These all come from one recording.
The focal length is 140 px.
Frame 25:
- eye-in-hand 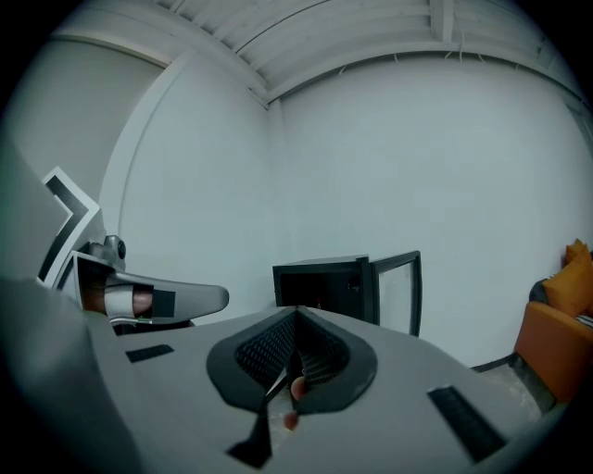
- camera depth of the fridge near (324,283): 76.2 cm.
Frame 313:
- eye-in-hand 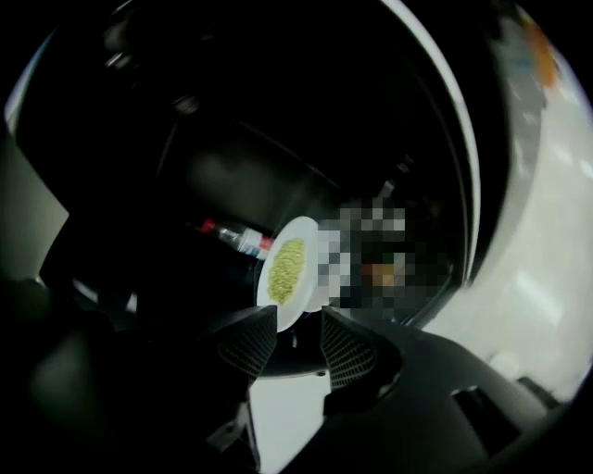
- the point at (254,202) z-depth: 33.9 cm.
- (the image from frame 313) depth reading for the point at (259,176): 31.3 cm.
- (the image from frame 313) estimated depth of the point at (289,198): 35.5 cm.
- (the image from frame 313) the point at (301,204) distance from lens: 36.9 cm.
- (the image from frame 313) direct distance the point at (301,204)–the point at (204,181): 25.1 cm.
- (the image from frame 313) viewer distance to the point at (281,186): 33.7 cm.
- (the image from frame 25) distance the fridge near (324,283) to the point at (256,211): 65.6 cm.
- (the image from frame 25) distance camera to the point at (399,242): 67.8 cm.
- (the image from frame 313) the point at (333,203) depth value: 38.0 cm.
